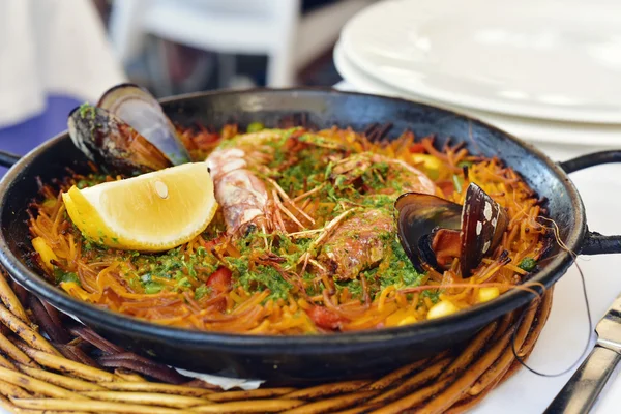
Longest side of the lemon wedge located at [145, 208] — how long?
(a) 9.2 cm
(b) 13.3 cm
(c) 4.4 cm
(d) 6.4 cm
d
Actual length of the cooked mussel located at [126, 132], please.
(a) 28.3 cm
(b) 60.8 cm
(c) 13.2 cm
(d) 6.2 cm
d
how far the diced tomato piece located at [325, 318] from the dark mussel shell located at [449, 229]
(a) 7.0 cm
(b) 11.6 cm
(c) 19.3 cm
a
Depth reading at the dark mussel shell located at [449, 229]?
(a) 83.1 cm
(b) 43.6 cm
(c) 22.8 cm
b
